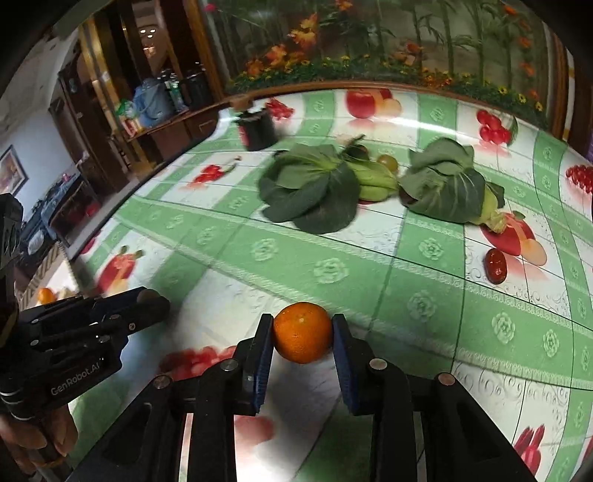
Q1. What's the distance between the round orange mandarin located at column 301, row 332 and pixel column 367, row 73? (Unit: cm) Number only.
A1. 113.7

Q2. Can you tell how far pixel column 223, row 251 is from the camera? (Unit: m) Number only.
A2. 0.196

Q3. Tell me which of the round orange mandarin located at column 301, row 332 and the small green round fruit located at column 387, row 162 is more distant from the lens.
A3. small green round fruit

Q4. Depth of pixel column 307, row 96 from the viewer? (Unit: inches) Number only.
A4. 12.7

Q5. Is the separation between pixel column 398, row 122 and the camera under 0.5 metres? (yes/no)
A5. Yes.

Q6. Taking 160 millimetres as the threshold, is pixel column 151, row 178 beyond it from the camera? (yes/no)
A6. Yes.

